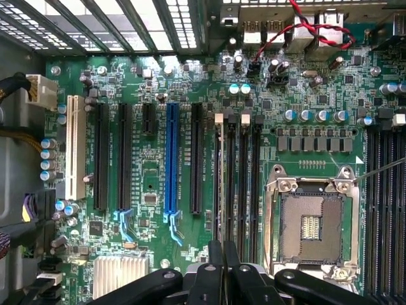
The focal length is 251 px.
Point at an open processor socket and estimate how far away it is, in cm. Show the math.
Position in the image: (311, 222)
Edges: (264, 227), (359, 227)
Size in the image = 359 - 264 = 95 px
Real size ≈ 7.7 cm
Distance from the camera = focal length * real size / size in the image = 251 * 7.7 / 95 = 20.3 cm
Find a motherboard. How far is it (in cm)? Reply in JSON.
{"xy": [158, 83], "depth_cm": 21.5}
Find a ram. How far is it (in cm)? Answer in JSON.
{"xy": [220, 191], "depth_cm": 20.8}
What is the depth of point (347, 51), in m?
0.205
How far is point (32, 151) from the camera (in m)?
0.213
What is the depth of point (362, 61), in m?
0.204
